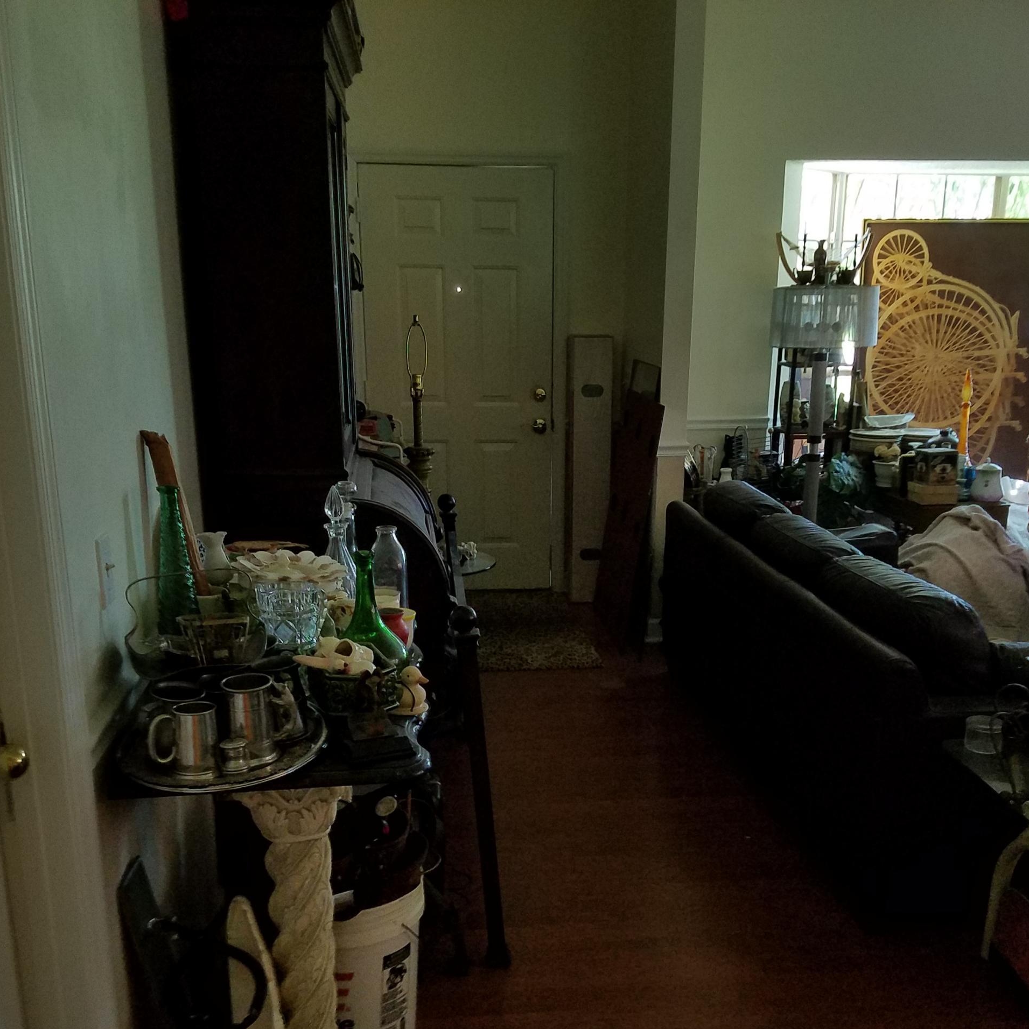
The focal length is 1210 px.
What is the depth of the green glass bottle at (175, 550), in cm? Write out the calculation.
Edges: (176, 487), (176, 633)
True span ≈ 32.6 cm
Span in pixels = 633 − 487 = 146 px
Depth = focal length × true span ÷ span in pixels = 1210 × 32.6 ÷ 146 = 270.2 cm
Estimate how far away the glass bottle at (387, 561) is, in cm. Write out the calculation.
Edges: (386, 524), (392, 608)
True span ≈ 19.7 cm
Span in pixels = √((392 − 386)² + (608 − 524)²) = 84 px
Depth = focal length × true span ÷ span in pixels = 1210 × 19.7 ÷ 84 = 283.8 cm
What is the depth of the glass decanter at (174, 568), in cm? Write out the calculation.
Edges: (177, 487), (177, 633)
True span ≈ 32.5 cm
Span in pixels = 633 − 487 = 146 px
Depth = focal length × true span ÷ span in pixels = 1210 × 32.5 ÷ 146 = 269.3 cm
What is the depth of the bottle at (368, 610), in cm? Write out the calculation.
Edges: (354, 551), (396, 666)
True span ≈ 24.2 cm
Span in pixels = √((396 − 354)² + (666 − 551)²) = 122 px
Depth = focal length × true span ÷ span in pixels = 1210 × 24.2 ÷ 122 = 240.0 cm
